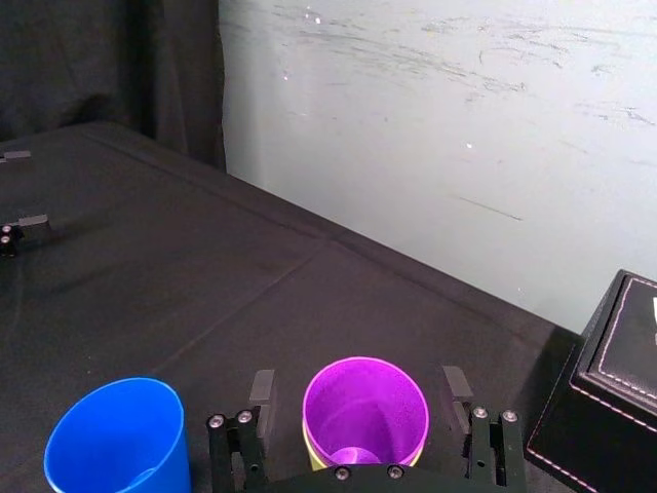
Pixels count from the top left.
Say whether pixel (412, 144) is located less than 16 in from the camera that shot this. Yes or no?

No

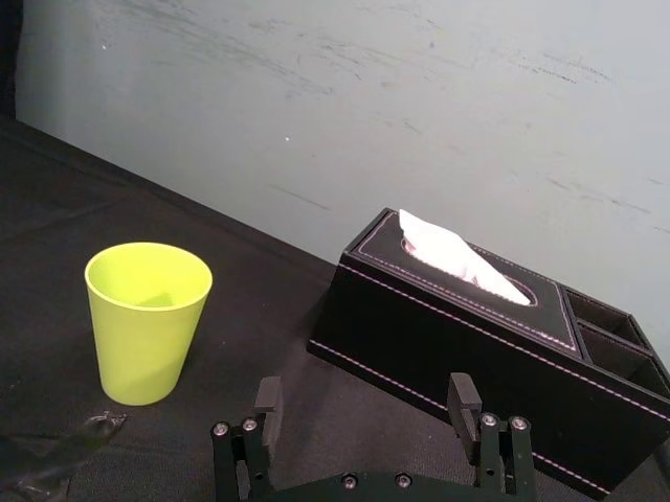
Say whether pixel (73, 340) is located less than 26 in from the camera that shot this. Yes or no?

Yes

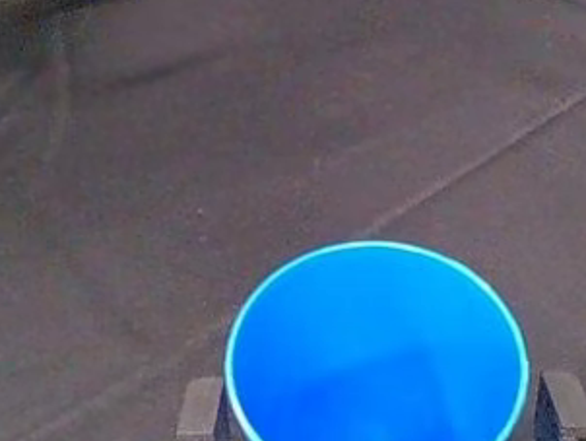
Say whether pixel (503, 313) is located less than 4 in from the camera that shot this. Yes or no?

No

